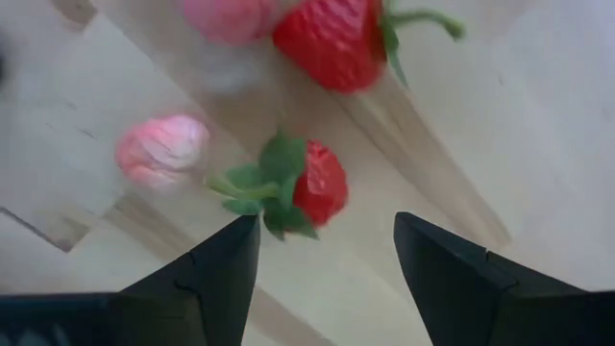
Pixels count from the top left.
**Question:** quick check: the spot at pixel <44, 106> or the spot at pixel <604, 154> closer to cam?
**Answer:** the spot at pixel <44, 106>

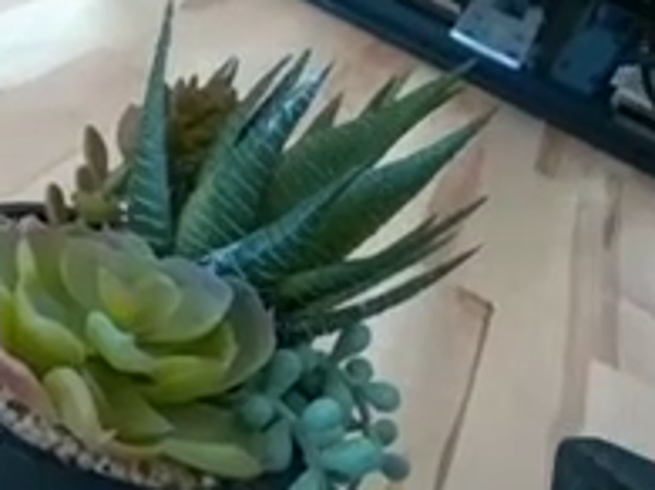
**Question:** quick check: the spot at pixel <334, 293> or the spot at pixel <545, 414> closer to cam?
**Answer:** the spot at pixel <334, 293>

